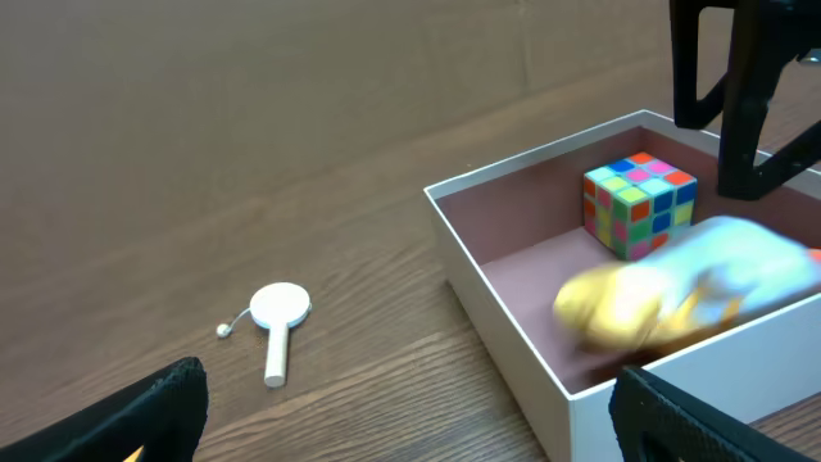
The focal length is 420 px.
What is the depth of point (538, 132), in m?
0.528
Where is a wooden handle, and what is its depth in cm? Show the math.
Location: (277, 333)
Edges: (274, 387), (279, 323)
Span in pixels = √((279 − 274)² + (387 − 323)²) = 64 px
Physical span ≈ 5.1 cm
Depth = focal length × physical span / span in pixels = 420 × 5.1 / 64 = 33.5 cm
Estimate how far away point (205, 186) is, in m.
0.564
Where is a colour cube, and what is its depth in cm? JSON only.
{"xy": [639, 191], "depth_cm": 30.1}
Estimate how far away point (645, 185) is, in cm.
30.4
